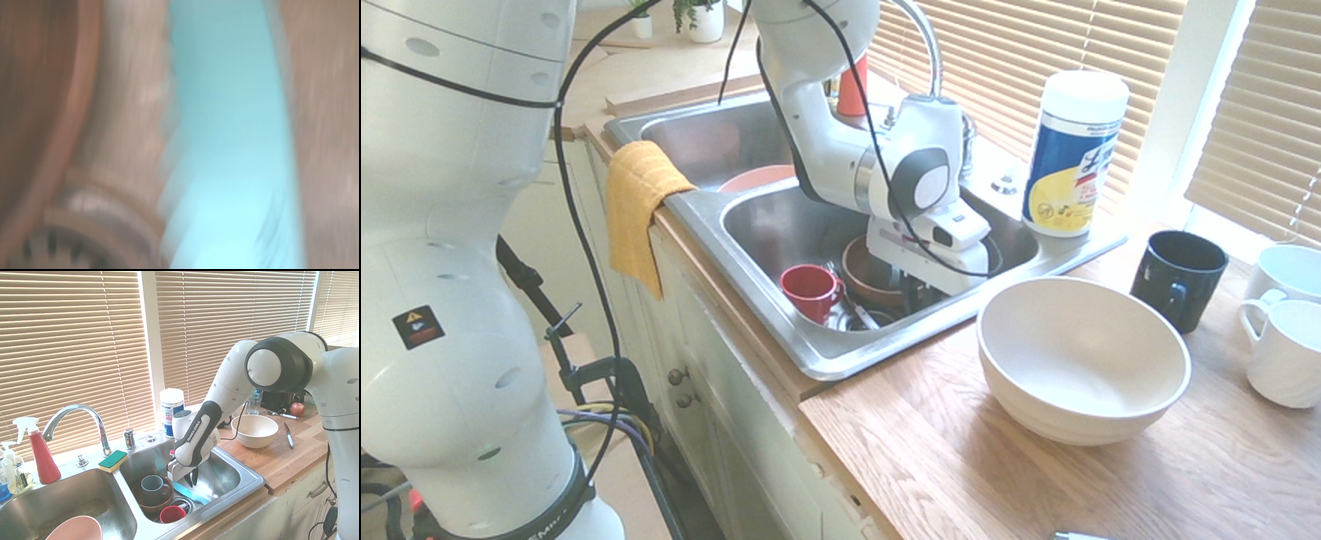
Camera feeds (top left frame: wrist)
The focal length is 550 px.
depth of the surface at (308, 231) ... 176 millimetres
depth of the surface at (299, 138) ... 174 millimetres
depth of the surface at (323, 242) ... 176 millimetres
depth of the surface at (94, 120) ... 172 millimetres
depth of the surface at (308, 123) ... 174 millimetres
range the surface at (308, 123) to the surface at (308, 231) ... 34 millimetres
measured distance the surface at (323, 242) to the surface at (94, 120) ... 83 millimetres
